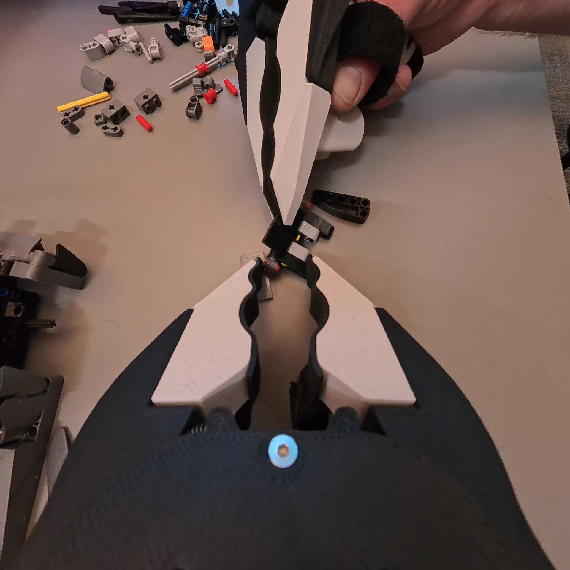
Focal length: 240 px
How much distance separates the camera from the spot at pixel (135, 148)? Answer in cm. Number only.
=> 18.2
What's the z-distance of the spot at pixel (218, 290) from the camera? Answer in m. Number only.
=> 0.104
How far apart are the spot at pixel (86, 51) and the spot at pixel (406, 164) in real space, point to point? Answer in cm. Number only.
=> 27.4
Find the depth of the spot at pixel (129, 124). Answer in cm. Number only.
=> 18.8
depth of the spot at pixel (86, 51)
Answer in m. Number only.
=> 0.196
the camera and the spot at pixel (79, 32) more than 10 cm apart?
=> Yep.
